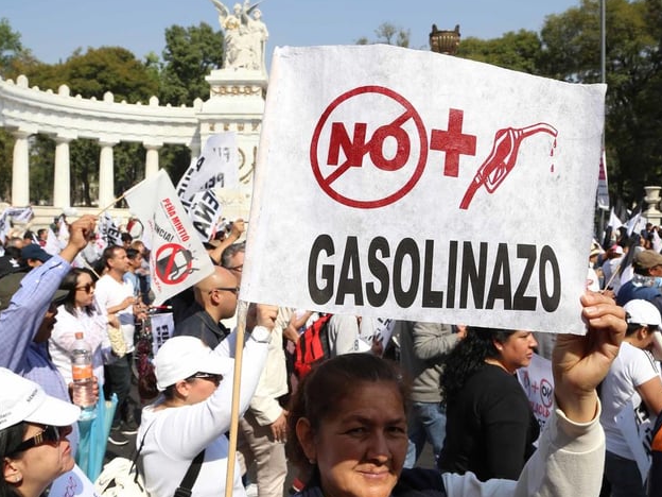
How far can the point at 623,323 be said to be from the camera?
6.86ft

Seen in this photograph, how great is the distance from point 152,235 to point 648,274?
581cm

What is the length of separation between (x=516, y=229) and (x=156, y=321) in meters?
5.18

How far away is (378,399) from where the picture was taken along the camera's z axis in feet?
7.04

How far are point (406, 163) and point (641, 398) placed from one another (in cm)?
328

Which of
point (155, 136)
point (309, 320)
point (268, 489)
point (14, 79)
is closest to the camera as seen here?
point (268, 489)

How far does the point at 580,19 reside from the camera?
4712 centimetres

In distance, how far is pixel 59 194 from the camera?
147 ft

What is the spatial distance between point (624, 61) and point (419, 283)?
47.3 m

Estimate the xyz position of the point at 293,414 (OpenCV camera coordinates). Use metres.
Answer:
(-0.10, 0.44, 2.30)

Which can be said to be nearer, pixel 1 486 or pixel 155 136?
pixel 1 486

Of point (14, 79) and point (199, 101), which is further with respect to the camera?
point (14, 79)

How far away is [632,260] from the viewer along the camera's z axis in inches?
365

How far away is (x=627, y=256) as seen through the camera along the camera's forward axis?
7579mm

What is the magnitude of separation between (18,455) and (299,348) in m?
4.52

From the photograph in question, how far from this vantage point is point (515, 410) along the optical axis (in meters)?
3.91

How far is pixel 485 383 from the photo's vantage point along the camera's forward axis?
397 centimetres

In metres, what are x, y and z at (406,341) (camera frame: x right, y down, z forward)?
(0.50, 0.61, 5.73)

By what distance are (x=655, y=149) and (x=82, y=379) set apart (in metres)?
39.7

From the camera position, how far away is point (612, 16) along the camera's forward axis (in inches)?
1815

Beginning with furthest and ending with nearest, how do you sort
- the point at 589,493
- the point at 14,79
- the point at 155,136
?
the point at 14,79
the point at 155,136
the point at 589,493

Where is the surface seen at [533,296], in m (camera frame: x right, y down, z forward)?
(0.52, 0.13, 2.28)

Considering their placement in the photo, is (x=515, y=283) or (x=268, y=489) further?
(x=268, y=489)
